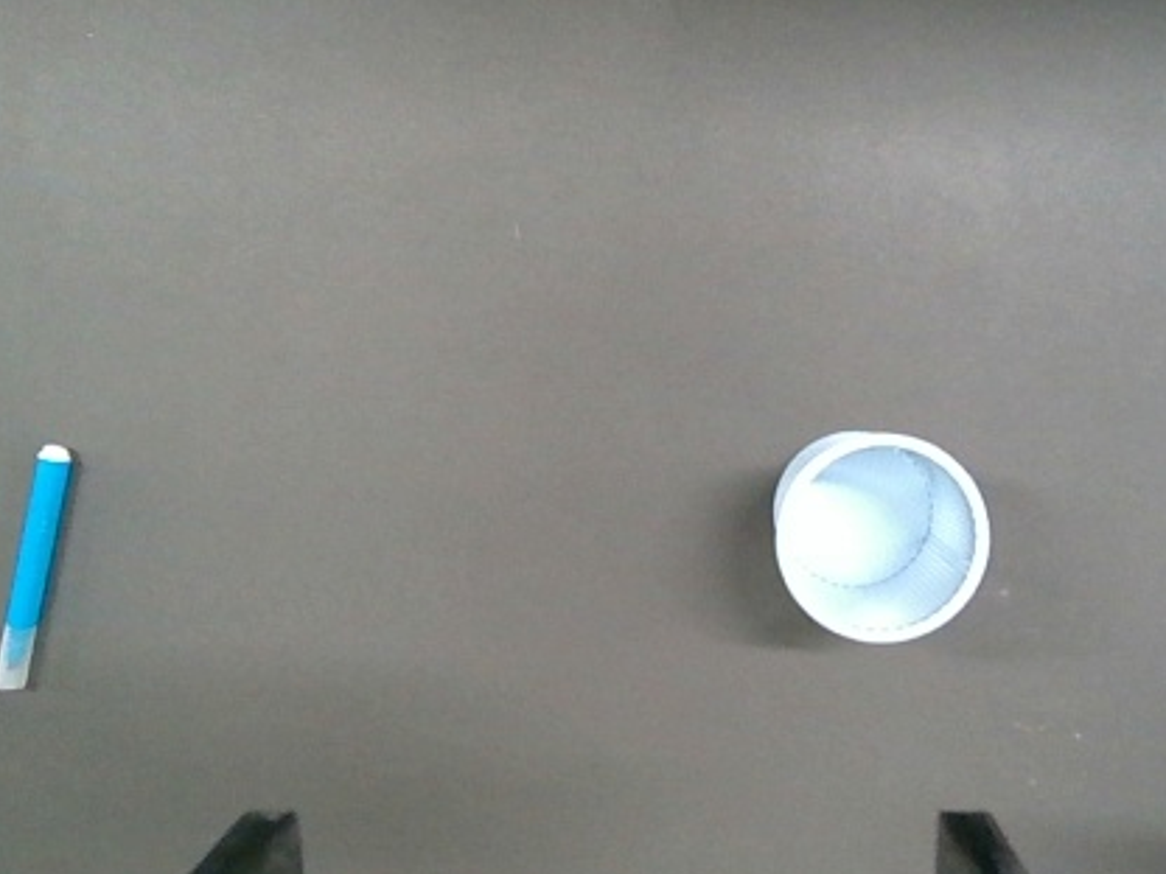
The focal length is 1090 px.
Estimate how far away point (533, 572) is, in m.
0.569
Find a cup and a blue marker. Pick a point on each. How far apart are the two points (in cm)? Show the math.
Cup: at (881, 533), depth ~ 55.5 cm
Blue marker: at (54, 463), depth ~ 56.5 cm
Gap across the image ~ 43.2 cm
Depth gap = 56.5 - 55.5 = 1.0 cm
Distance = sqrt(gap across the image**2 + depth gap**2) = sqrt(43.2**2 + 1.0**2) = 43.2 cm
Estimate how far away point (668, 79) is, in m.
0.540
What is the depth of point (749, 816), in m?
0.579
